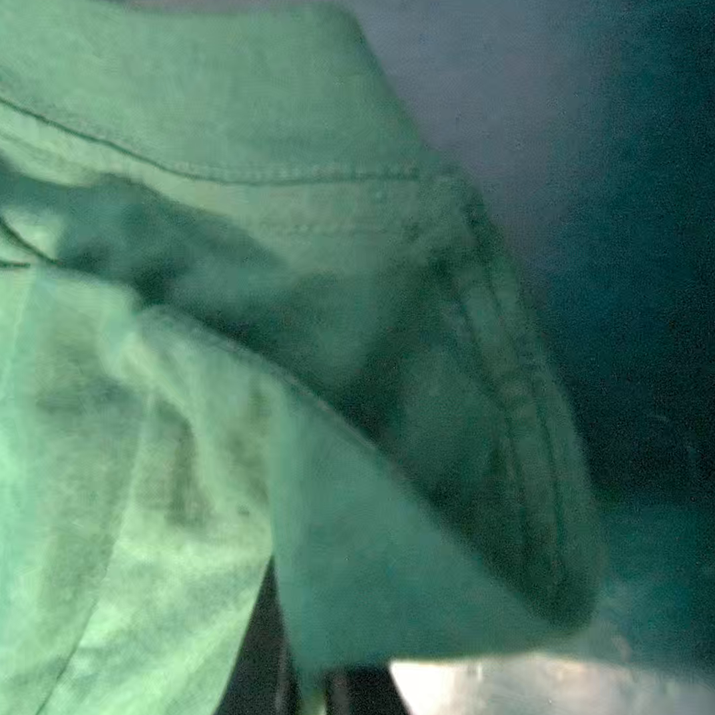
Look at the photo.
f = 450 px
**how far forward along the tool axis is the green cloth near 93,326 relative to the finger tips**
approximately 22 mm

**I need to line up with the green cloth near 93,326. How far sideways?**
41 mm to the left

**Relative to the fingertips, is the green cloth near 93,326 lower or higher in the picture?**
higher

